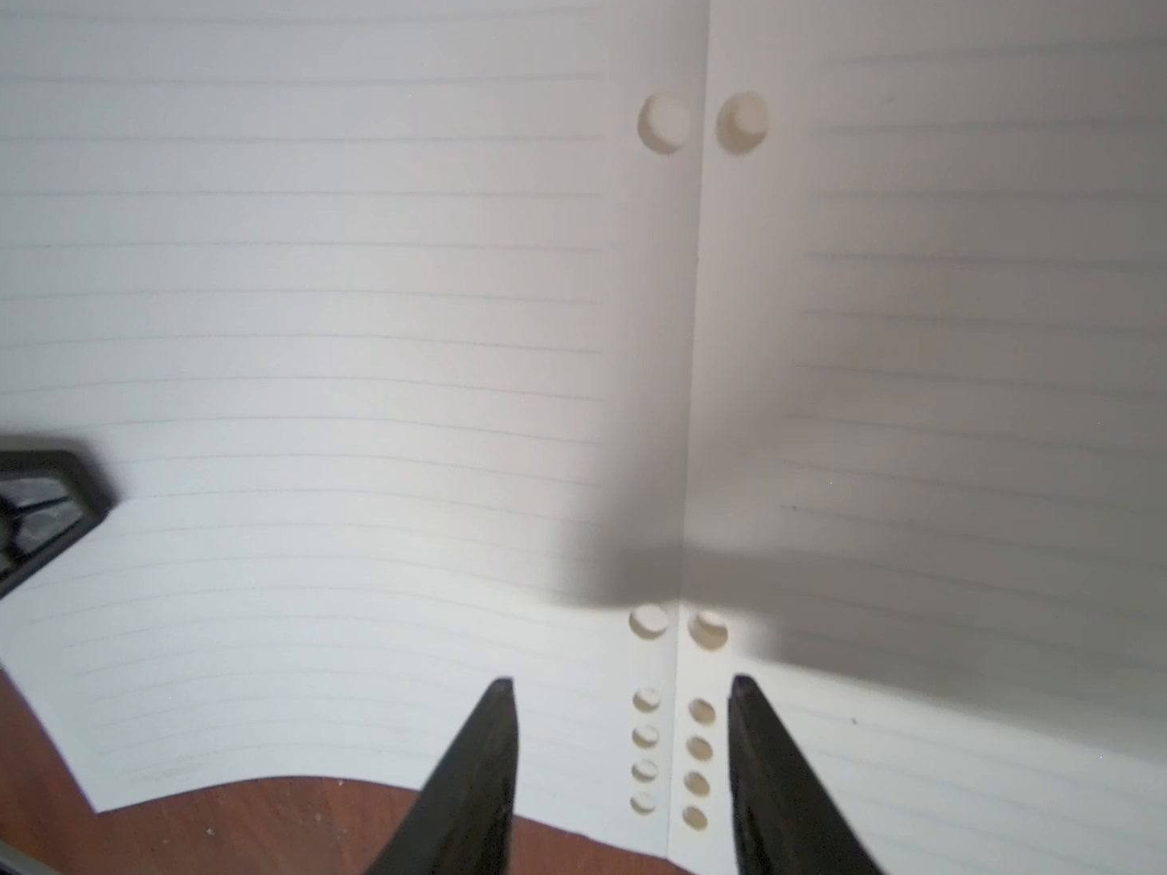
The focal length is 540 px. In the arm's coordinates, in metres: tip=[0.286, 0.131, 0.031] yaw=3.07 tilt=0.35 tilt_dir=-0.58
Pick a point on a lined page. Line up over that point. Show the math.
Lined page: pixel (1058, 504)
Spot straight below the gripper: (668, 643)
Gap right in the picture ≈ 0.060 m
Gap up in the picture ≈ 0.040 m
Picture right, in the arm's axes = (cos(yaw), sin(yaw)) = (cos(3.07), sin(3.07)) = (-0.997, 0.072)
Picture up, in the arm's axes = (-sin(yaw), cos(yaw)) = (-0.072, -0.997)
Move = gap right × picture right + gap up × picture up = 0.060 × (-0.997, 0.072) + 0.040 × (-0.072, -0.997) = (-0.063, -0.036) m
Goal = tip + move = (0.286, 0.131) + (-0.063, -0.036) = (0.223, 0.095) m
Length of the move = √((-0.063)² + (-0.036)²) = 0.073 m
Lined up already (within 0.02 m)? 0.073 ≥ 0.02, so no
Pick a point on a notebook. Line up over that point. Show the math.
Notebook: pixel (618, 317)
Spot straight below the gripper: (668, 643)
Gap right in the picture ≈ -0.010 m
Gap up in the picture ≈ 0.063 m
Picture right, in the arm's axes = (cos(yaw), sin(yaw)) = (cos(3.07), sin(3.07)) = (-0.997, 0.072)
Picture up, in the arm's axes = (-sin(yaw), cos(yaw)) = (-0.072, -0.997)
Move = gap right × picture right + gap up × picture up = -0.010 × (-0.997, 0.072) + 0.063 × (-0.072, -0.997) = (0.005, -0.064) m
Goal = tip + move = (0.286, 0.131) + (0.005, -0.064) = (0.291, 0.067) m
Length of the move = √(0.005² + (-0.064)²) = 0.064 m
Lined up already (within 0.02 m)? 0.064 ≥ 0.02, so no
